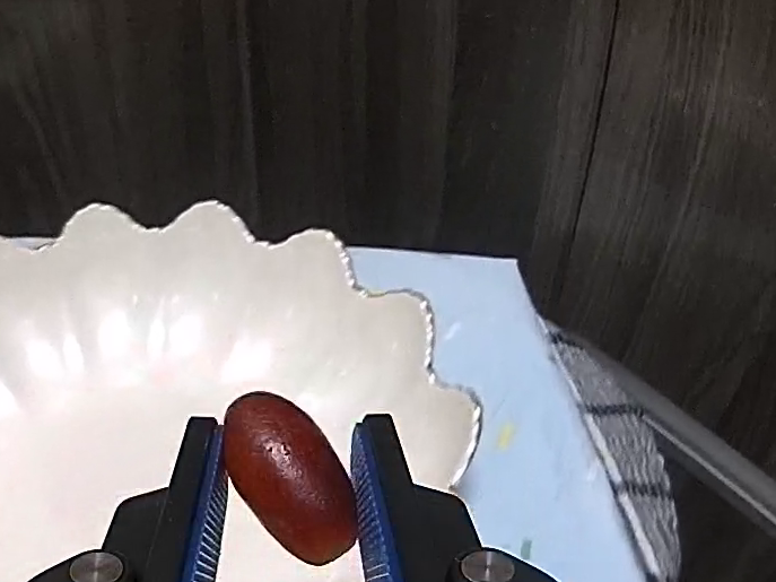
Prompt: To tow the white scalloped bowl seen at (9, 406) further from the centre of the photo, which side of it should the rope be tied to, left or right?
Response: left

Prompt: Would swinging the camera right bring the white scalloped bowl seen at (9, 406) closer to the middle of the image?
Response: no

